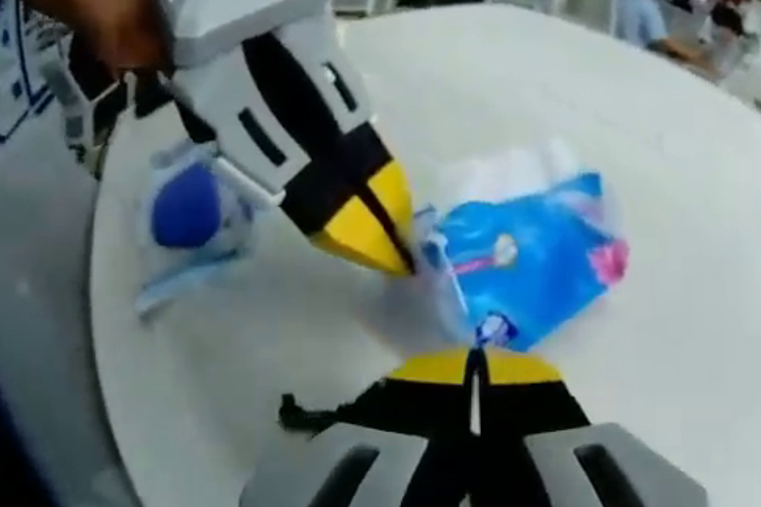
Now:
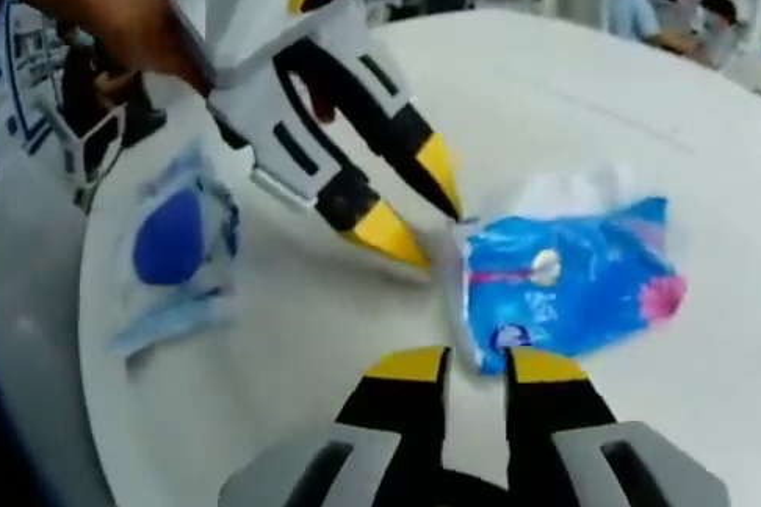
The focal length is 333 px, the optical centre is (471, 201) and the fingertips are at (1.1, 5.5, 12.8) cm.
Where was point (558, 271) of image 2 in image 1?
[515, 252]
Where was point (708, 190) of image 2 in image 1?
[684, 195]
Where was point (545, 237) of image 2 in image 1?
[502, 219]
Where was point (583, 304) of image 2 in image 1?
[538, 284]
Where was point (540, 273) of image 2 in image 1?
[501, 256]
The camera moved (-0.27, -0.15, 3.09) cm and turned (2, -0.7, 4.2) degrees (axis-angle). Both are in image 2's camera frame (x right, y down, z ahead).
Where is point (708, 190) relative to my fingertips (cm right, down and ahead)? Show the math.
Same point in image 1: (684, 195)
Lens distortion: too large to triangulate
Estimated depth ~ 25.8 cm
Right of the camera ~ 22.6 cm
Down from the camera ~ -1.1 cm
Offset = (right, down, depth) - fingertips = (22.6, -1.1, 25.8) - (1.1, 5.5, 12.8) = (21.5, -6.6, 13.0) cm
Between the fingers? no
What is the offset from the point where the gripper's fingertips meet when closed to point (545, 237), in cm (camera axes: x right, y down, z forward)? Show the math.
Same point in image 1: (502, 219)
Lens distortion: too large to triangulate
Estimated depth ~ 15.5 cm
Right of the camera = (x - centre x) * depth / focal length = (545 - 471) * 15.5 / 333 = 3.4 cm
Down from the camera = (y - centre y) * depth / focal length = (237 - 201) * 15.5 / 333 = 1.7 cm
Offset = (right, down, depth) - fingertips = (3.4, 1.7, 15.5) - (1.1, 5.5, 12.8) = (2.3, -3.8, 2.7) cm
Between the fingers? no
